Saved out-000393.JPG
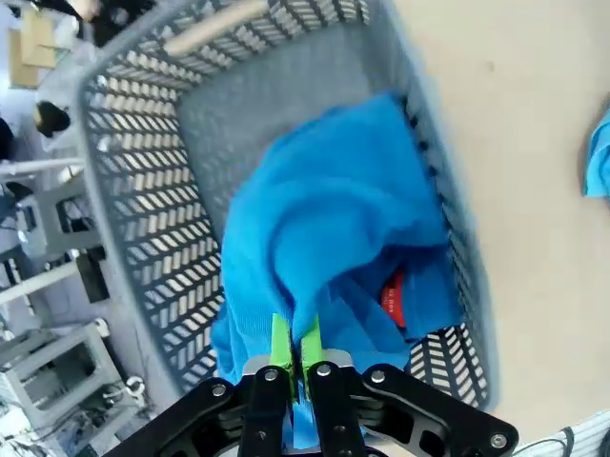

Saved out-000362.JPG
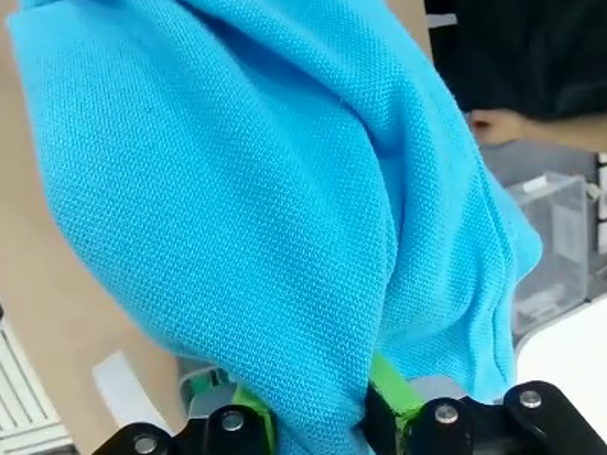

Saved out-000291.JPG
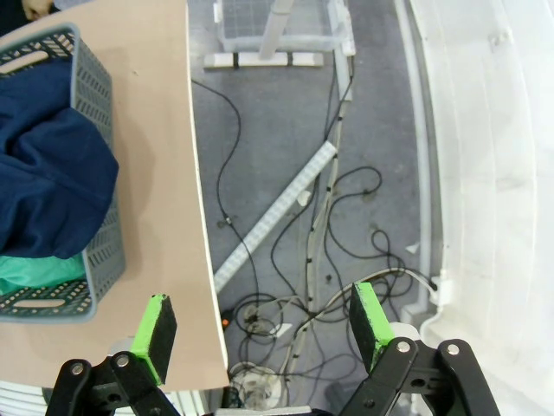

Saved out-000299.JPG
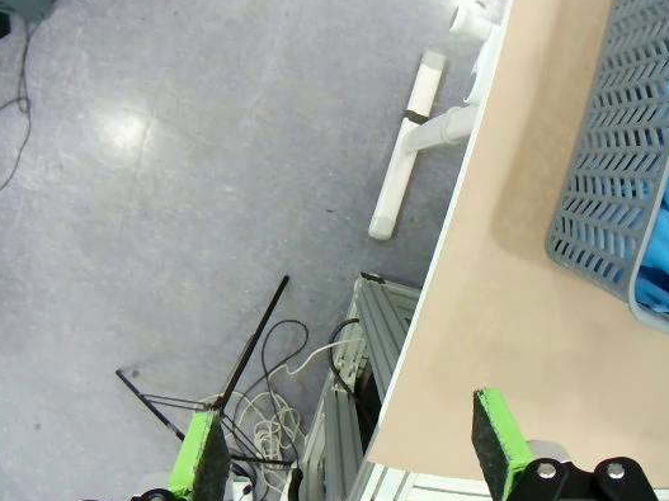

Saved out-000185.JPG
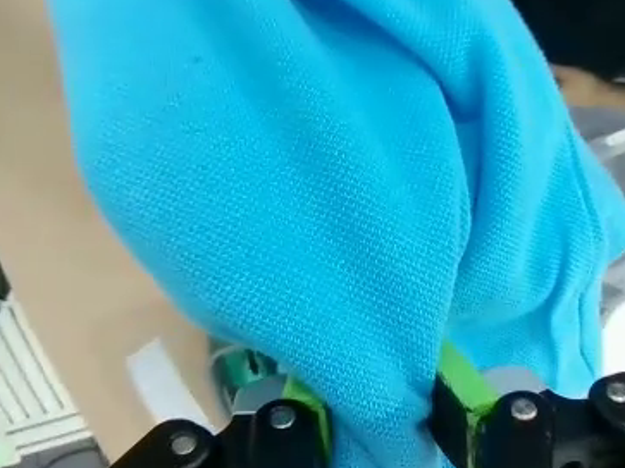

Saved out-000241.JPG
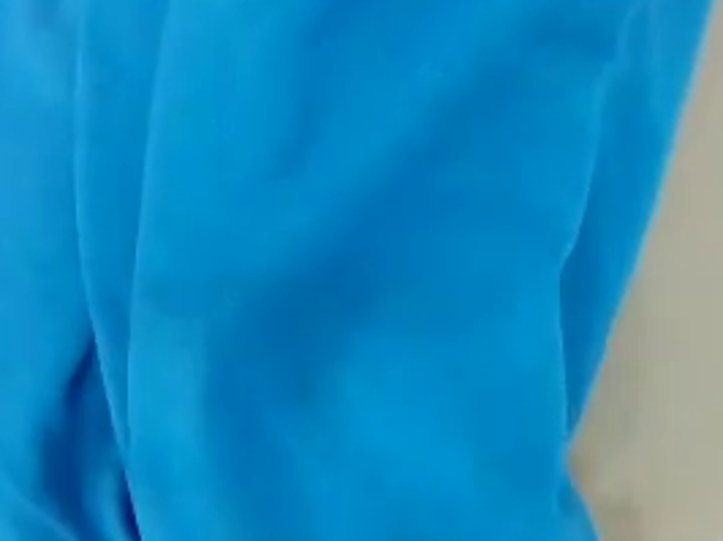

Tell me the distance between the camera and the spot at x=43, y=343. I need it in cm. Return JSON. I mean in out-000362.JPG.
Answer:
{"estimate_cm": 62.6}
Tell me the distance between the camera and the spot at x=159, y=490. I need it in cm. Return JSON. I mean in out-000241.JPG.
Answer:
{"estimate_cm": 19.7}
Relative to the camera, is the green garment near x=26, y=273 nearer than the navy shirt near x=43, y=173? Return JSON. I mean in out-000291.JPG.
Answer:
{"estimate": false}
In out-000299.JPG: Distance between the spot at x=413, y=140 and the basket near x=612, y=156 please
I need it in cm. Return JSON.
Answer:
{"estimate_cm": 84.7}
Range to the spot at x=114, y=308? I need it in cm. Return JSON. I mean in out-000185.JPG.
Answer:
{"estimate_cm": 65.3}
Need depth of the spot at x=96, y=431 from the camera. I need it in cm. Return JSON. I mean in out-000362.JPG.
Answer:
{"estimate_cm": 68.4}
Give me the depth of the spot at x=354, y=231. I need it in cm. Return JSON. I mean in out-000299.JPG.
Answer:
{"estimate_cm": 121.5}
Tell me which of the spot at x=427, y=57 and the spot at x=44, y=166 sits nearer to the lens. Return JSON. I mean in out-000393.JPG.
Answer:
{"estimate": "spot at x=427, y=57"}
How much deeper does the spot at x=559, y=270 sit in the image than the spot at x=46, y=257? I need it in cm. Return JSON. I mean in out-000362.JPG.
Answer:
{"estimate_cm": 139.2}
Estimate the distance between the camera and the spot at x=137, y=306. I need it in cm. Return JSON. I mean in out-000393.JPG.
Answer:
{"estimate_cm": 22.0}
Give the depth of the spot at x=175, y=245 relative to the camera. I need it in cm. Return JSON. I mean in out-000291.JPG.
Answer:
{"estimate_cm": 38.7}
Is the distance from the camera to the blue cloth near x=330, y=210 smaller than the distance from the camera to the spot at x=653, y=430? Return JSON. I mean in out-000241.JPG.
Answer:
{"estimate": true}
